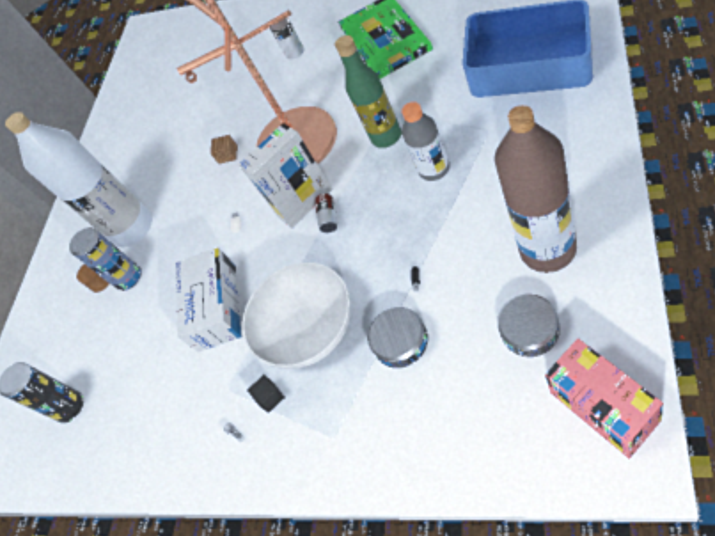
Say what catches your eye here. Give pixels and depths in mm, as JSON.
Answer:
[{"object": "can", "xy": [39, 393], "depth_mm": 1115}, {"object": "bin", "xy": [527, 43], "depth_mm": 1276}, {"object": "box", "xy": [604, 398], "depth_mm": 862}, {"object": "bottle", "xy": [424, 142], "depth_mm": 1108}]

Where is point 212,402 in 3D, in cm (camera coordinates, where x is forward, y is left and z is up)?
(112.8, 21.9, -20.1)

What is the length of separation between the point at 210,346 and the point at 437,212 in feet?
1.389

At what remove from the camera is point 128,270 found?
1.263 m

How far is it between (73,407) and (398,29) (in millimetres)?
887

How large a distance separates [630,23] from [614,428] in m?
1.837

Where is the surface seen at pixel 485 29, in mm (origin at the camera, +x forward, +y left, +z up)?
(1287, -239, 448)

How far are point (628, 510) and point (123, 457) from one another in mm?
729

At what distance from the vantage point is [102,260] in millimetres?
1211

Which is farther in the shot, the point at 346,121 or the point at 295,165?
the point at 346,121

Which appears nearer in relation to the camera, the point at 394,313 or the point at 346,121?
the point at 394,313

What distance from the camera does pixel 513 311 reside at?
3.268 ft

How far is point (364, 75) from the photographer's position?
3.706 ft

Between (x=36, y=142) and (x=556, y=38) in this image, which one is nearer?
(x=36, y=142)

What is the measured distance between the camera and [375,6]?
1.435 meters

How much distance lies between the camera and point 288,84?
1.430 m

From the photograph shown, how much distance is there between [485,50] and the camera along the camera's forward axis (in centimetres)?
130.1

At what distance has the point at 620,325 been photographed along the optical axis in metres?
0.972
